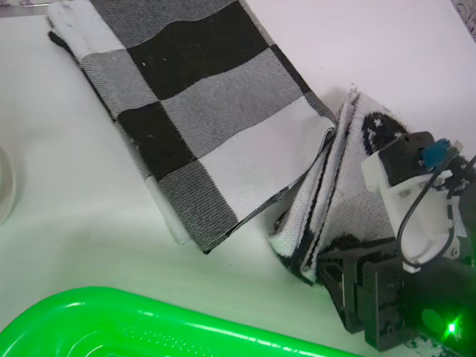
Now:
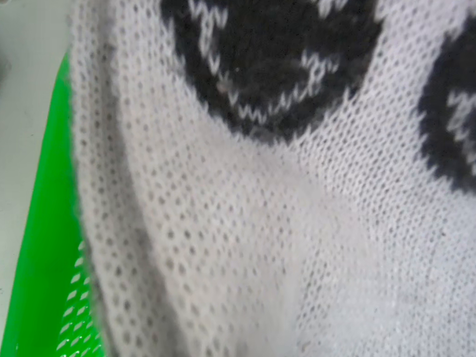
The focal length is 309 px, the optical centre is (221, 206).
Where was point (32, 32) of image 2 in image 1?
out of view
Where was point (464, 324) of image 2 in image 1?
out of view
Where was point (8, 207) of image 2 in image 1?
out of view
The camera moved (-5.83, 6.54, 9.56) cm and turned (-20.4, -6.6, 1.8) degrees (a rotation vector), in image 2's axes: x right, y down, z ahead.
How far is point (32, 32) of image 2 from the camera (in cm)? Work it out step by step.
In image 1: out of view, so can't triangulate
Depth by eye ≈ 20.7 cm
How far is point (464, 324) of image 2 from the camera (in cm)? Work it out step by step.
In image 1: out of view, so can't triangulate
Depth by eye ≈ 9.9 cm
